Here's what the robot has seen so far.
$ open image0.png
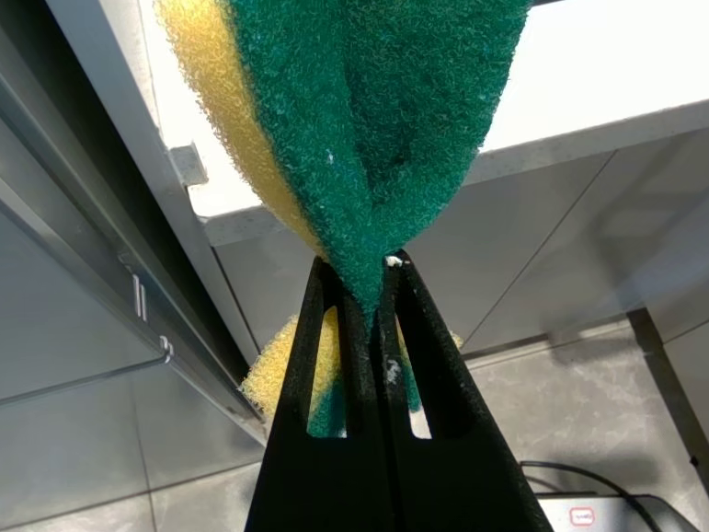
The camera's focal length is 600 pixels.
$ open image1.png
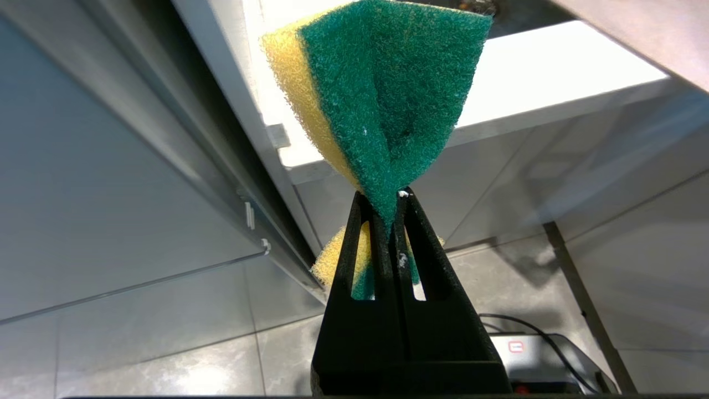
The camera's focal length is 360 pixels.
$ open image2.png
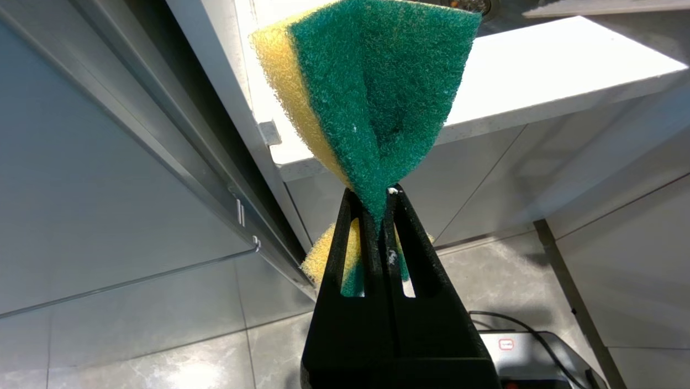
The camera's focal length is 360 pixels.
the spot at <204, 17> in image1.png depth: 20.0 centimetres
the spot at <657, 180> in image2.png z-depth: 67.5 centimetres
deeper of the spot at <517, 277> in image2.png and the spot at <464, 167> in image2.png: the spot at <517, 277> in image2.png
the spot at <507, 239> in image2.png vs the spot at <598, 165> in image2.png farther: the spot at <507, 239> in image2.png
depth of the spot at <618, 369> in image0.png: 115.2 centimetres
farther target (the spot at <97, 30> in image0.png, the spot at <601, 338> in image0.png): the spot at <601, 338> in image0.png
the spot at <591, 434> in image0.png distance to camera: 110.1 centimetres
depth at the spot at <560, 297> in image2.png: 106.2 centimetres
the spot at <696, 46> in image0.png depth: 39.3 centimetres
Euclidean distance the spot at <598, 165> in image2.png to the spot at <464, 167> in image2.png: 34.2 centimetres
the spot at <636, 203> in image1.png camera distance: 76.0 centimetres
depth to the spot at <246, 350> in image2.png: 107.2 centimetres
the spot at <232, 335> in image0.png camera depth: 56.6 centimetres
